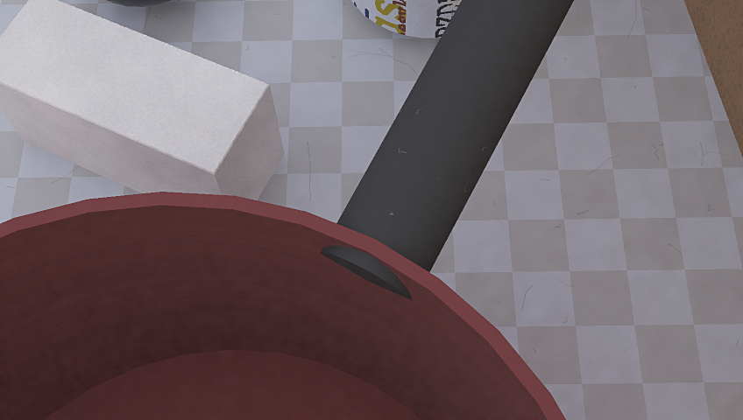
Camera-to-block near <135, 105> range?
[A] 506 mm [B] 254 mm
B
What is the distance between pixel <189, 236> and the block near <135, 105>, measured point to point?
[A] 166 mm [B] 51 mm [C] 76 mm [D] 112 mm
C
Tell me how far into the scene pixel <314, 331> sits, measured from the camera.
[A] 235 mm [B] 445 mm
A
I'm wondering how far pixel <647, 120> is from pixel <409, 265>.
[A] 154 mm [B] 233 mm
A
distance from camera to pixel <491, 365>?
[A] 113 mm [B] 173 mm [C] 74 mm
B
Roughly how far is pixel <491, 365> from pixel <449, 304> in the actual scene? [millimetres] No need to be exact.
15 mm
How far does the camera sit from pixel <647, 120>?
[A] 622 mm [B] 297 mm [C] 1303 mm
B
